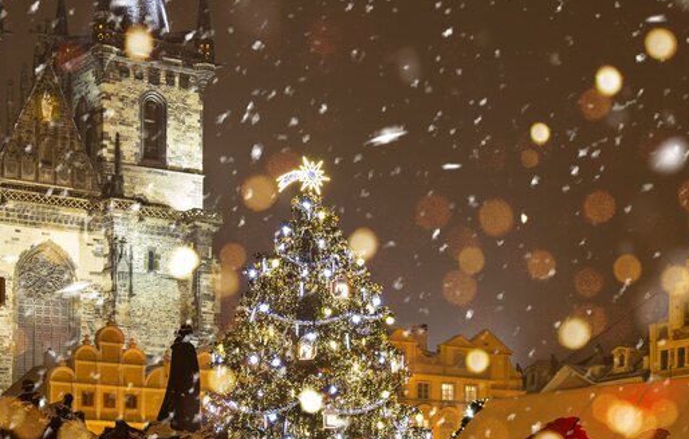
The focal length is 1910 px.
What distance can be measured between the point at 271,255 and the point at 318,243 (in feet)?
3.60

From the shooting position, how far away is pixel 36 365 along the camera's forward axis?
7947cm

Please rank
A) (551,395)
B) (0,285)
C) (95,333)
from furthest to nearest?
(95,333) → (0,285) → (551,395)

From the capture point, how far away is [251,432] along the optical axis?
42594 millimetres

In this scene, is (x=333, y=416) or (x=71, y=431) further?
(x=333, y=416)

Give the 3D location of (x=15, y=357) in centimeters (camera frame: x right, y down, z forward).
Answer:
(-1368, 574, 7934)

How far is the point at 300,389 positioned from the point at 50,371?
1240 inches

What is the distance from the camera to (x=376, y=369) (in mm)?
42588

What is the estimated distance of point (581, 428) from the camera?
23.1 m

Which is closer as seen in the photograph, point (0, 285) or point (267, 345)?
point (267, 345)

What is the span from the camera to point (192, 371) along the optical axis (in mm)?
34655

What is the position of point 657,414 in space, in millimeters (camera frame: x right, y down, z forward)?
(3723, 2312, 22757)

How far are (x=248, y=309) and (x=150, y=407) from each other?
101 feet

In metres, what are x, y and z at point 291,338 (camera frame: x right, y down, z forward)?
(-1.18, 2.66, 42.57)

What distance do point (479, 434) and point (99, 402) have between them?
47.1 m

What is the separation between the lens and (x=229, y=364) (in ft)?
142

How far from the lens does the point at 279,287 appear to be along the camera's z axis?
42.6 m

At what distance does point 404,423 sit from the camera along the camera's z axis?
4251cm

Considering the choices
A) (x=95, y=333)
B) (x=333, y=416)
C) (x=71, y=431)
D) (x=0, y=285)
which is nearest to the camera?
(x=71, y=431)

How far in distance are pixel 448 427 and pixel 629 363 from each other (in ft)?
24.1

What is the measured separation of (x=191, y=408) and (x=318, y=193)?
10.0m

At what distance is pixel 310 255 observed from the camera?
4301 centimetres
